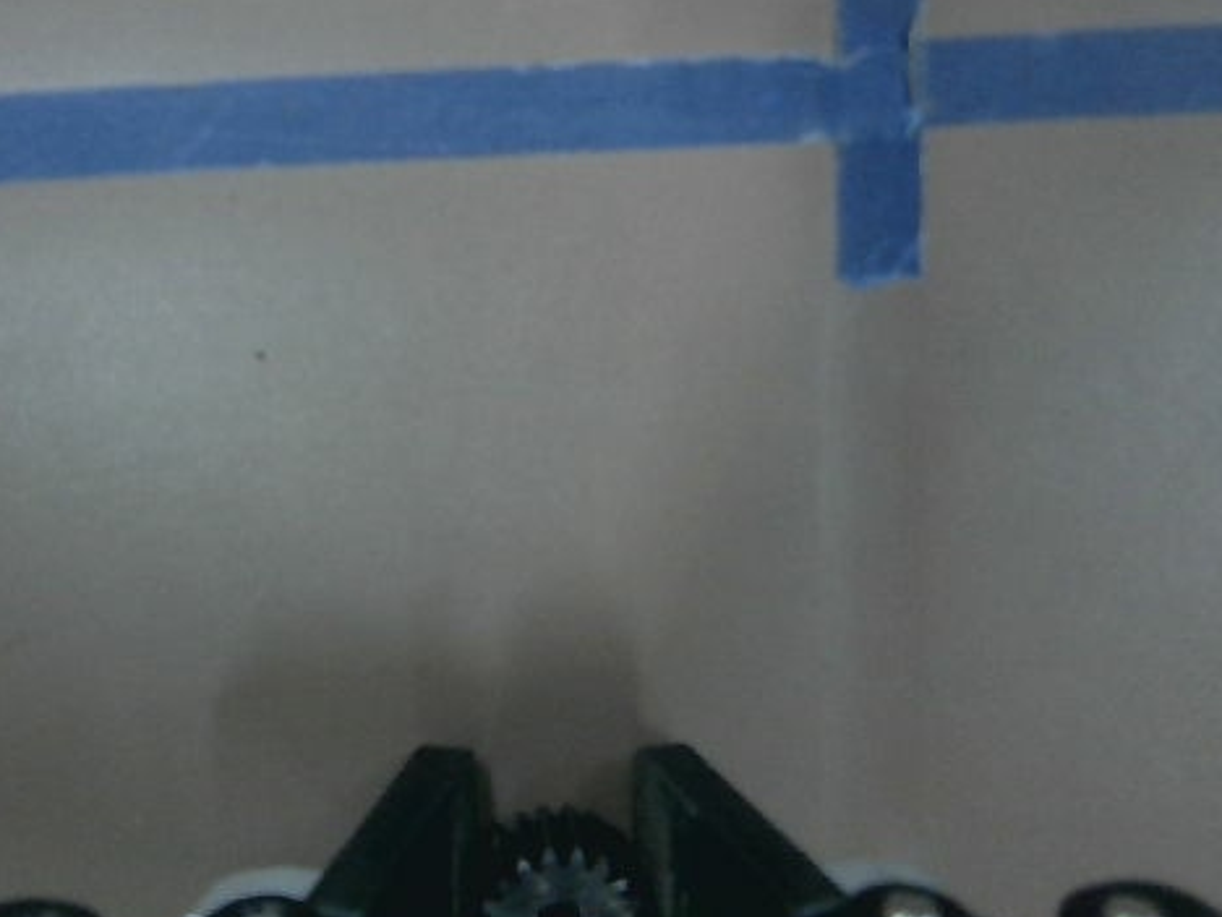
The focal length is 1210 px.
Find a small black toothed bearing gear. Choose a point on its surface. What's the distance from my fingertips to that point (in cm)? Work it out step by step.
Where the fingertips would meet: at (549, 802), depth ≈ 16.0 cm
Small black toothed bearing gear: at (573, 871), depth ≈ 13.1 cm
Forward = object depth - fingertip depth = 13.1 - 16.0 = -2.9 cm
Right of the fingertips ≈ 0.0 cm
Down from the fingertips ≈ -0.3 cm
Distance = sqrt(forward^2 + right^2 + down^2) = sqrt((-2.9)^2 + 0.0^2 + (-0.3)^2) = 2.9 cm
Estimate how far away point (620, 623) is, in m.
0.147
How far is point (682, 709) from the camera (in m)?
0.149
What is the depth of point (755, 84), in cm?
13.8
